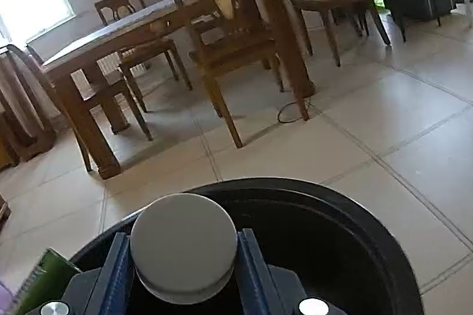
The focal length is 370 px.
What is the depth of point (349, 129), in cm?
170.8
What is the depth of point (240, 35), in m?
1.822
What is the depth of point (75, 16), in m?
3.435
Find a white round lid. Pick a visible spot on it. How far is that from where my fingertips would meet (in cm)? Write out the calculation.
Where the fingertips would meet: at (186, 257), depth ≈ 12.9 cm
White round lid: at (184, 239), depth ≈ 11.8 cm
Forward = object depth - fingertip depth = 11.8 - 12.9 = -1.1 cm
Right of the fingertips ≈ -0.1 cm
Down from the fingertips ≈ -0.9 cm
Total distance = √(forward² + right² + down²) = √((-1.1)² + (-0.1)² + (-0.9)²) = 1.4 cm
